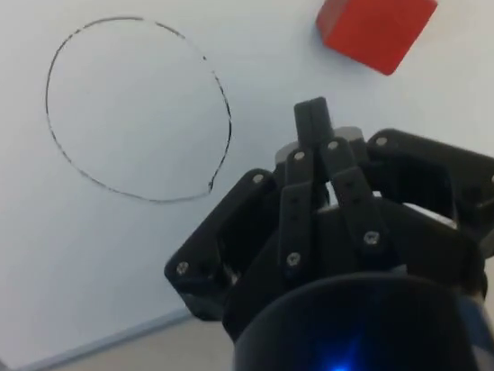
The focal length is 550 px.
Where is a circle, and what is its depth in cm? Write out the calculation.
Pixel: (137, 103)
Opposite edges: (47, 85), (232, 131)
Apparent span = √((232 - 47)² + (131 - 85)²) = 191 px
Actual span ≈ 13.6 cm
Distance = focal length × actual span / apparent span = 550 × 13.6 / 191 = 39.2 cm
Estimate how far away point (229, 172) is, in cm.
43.6
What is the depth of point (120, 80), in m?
0.391
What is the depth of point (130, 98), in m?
0.399
